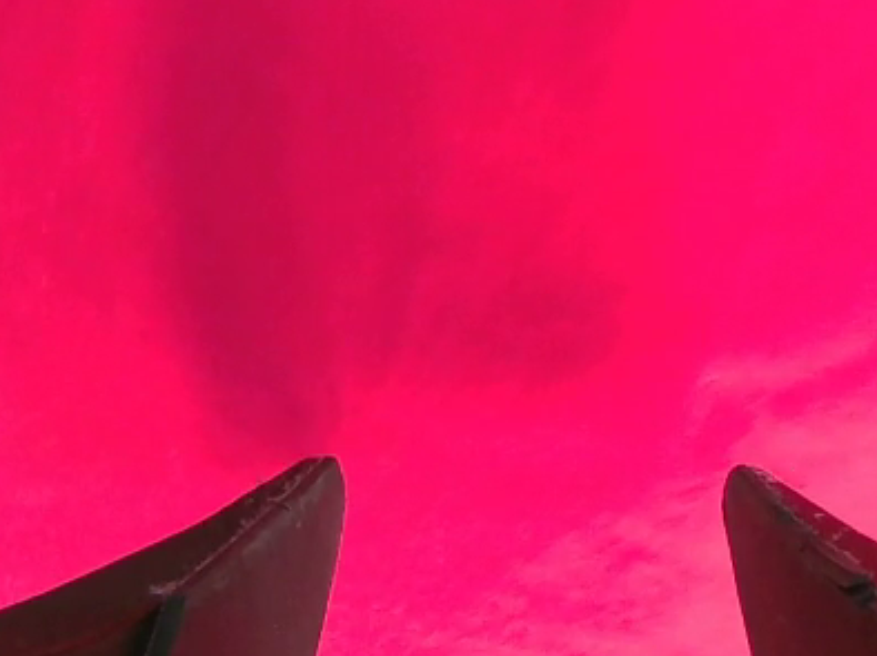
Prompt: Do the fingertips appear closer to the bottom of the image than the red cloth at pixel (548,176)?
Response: Yes.

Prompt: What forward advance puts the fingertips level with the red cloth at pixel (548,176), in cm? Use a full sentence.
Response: The red cloth at pixel (548,176) lies ahead of the gripper tips, along the gripper axis, by 3.5cm.

